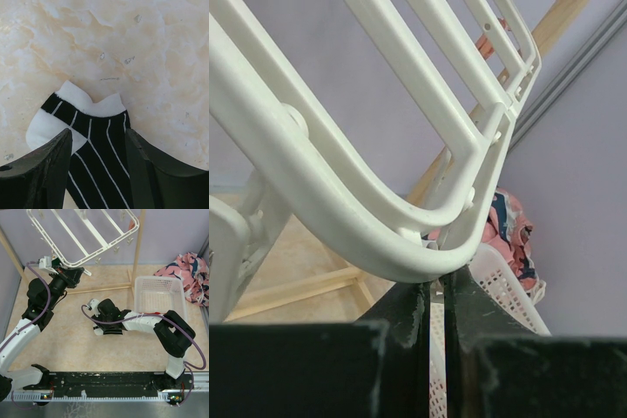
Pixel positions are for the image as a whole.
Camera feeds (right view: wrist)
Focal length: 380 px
The side of the gripper that the dangling clip at (217,253) is on is the left.
